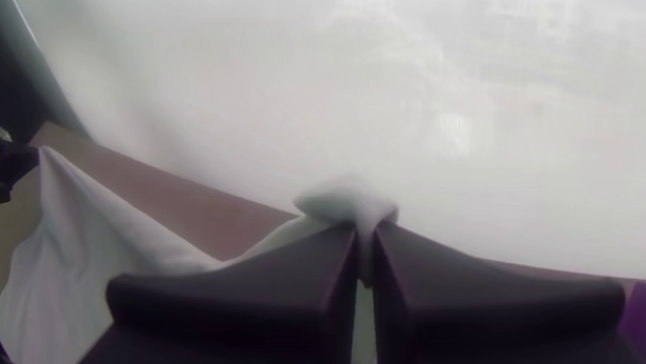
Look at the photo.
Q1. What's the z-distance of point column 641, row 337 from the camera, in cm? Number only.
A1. 15.4

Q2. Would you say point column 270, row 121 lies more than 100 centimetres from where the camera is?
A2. nope

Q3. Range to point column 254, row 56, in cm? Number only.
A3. 50.4

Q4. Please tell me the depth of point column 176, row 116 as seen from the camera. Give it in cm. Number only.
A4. 70.5

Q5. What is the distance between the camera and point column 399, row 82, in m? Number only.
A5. 0.424

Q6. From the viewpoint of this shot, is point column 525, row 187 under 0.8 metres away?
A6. yep

